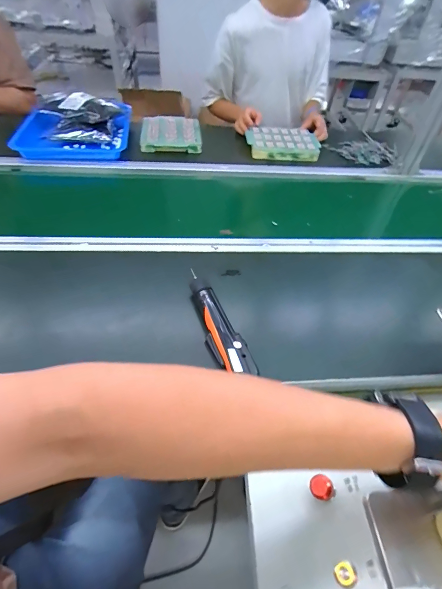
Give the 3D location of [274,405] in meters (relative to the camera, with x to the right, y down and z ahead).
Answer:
(0.034, 0.072, 0.205)

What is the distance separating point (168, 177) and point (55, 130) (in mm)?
373

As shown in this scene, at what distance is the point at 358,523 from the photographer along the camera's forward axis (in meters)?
0.322

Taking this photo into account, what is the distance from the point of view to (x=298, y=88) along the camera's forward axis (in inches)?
46.56

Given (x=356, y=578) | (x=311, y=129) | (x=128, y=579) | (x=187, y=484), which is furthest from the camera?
(x=311, y=129)

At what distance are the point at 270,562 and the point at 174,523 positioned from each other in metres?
0.686

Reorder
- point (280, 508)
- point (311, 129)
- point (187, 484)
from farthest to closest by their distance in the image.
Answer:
point (311, 129) > point (187, 484) > point (280, 508)

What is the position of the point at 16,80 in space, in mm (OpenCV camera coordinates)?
(-717, -752, 1118)

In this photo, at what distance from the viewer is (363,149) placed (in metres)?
1.040

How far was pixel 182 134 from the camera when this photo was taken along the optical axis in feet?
3.461

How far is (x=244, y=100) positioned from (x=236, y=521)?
1.537m

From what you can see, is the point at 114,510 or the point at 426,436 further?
the point at 114,510

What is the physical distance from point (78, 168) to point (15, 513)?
77.5 centimetres

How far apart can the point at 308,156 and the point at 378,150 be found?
25.7cm

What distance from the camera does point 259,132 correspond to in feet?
3.423

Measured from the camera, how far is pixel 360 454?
206 millimetres

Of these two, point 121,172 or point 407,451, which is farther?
point 121,172

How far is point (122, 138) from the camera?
998 millimetres

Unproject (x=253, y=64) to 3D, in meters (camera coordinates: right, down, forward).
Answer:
(0.123, -0.860, 1.191)

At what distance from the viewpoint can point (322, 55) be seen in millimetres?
1153

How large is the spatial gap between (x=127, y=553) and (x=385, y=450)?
45.5cm

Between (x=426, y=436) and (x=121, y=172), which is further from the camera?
(x=121, y=172)

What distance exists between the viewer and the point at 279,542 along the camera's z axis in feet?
1.139
